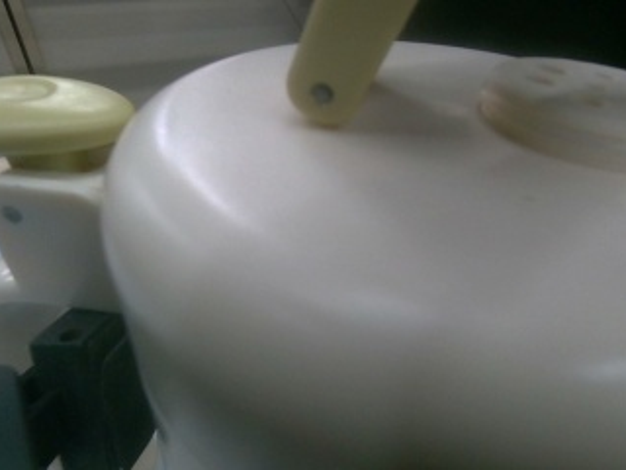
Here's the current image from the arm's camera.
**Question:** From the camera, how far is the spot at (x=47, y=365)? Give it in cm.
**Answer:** 6.5

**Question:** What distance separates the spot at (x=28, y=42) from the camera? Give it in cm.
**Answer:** 110.0

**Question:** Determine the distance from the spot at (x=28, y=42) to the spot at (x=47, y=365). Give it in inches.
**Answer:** 52.1

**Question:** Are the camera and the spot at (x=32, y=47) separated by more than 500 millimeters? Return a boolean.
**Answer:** True

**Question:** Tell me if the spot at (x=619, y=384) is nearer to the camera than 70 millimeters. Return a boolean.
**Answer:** True

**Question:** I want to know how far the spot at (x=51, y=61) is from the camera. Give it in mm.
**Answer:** 1147

